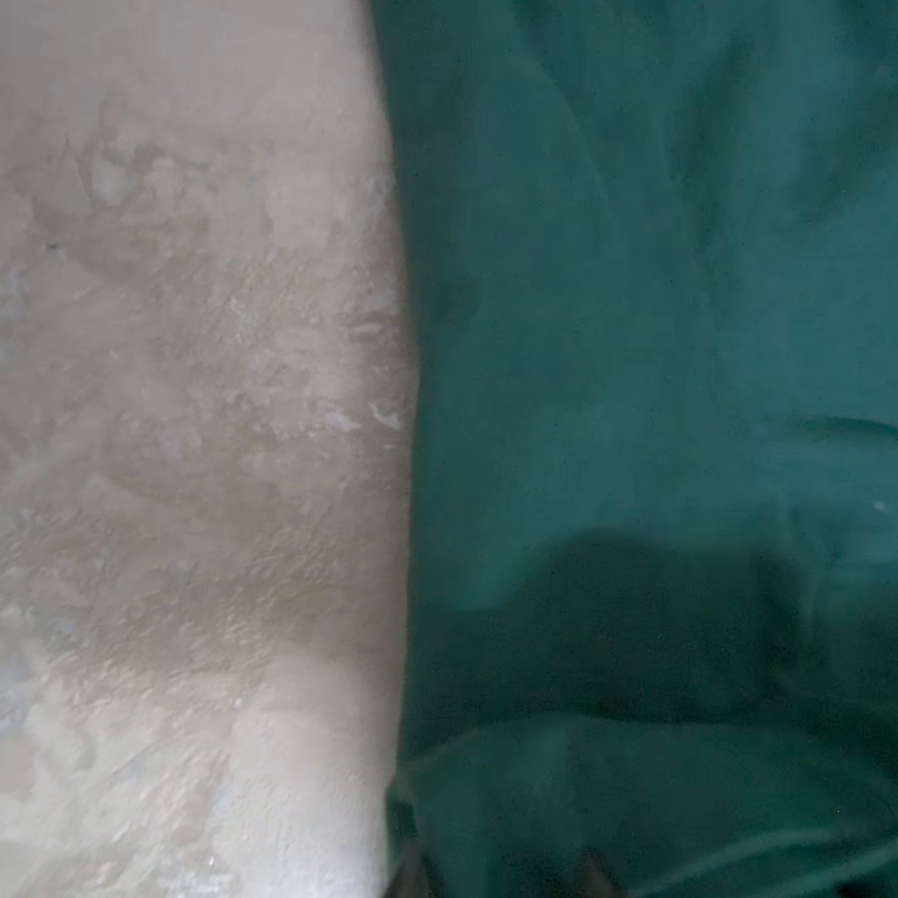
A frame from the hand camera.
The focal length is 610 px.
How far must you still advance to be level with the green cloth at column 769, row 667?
About 6.0 cm along the axis.
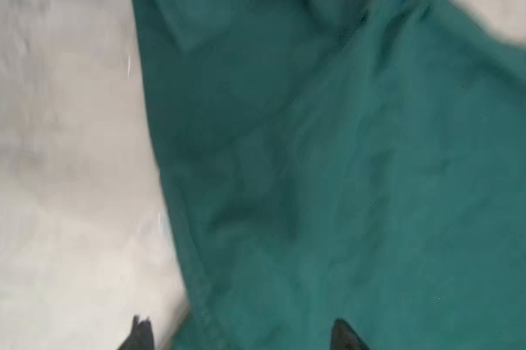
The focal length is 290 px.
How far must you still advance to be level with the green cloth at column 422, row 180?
About 10.8 cm along the axis.
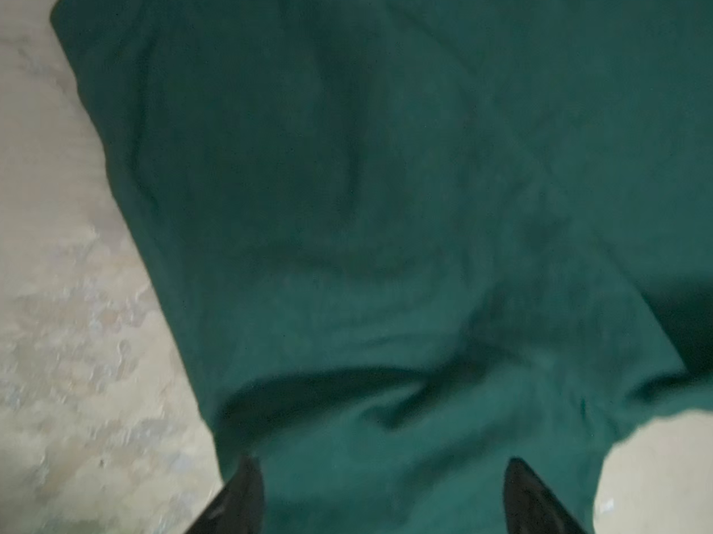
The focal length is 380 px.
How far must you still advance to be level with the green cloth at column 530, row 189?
About 12.6 cm along the axis.
